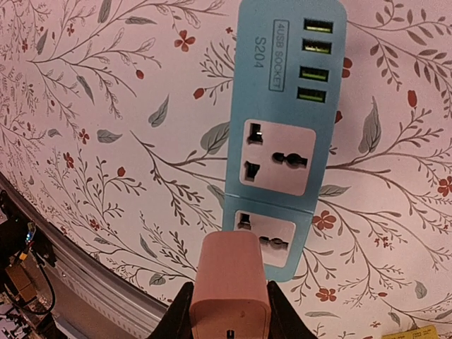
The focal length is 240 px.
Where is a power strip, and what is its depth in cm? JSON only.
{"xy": [287, 75], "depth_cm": 9.8}
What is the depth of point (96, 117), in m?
0.18
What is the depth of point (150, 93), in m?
0.16
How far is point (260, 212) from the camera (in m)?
0.13
